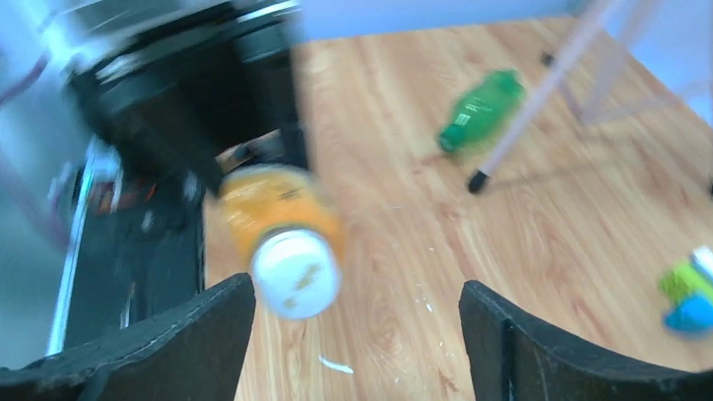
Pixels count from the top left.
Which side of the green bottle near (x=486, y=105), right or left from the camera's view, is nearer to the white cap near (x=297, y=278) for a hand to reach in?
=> Left.
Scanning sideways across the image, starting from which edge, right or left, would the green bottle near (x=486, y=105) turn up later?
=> Left.
